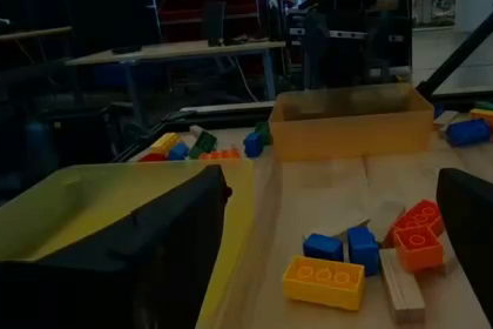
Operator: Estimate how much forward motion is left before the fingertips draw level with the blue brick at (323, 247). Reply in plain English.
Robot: The forward distance from the fingertips along the gripper's axis to the blue brick at (323, 247) is 0.187 metres.
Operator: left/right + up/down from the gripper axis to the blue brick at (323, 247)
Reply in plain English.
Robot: In gripper coordinates, pointing the fingers straight at the blue brick at (323, 247) calls for a shift of 0.006 metres right and 0.169 metres down.
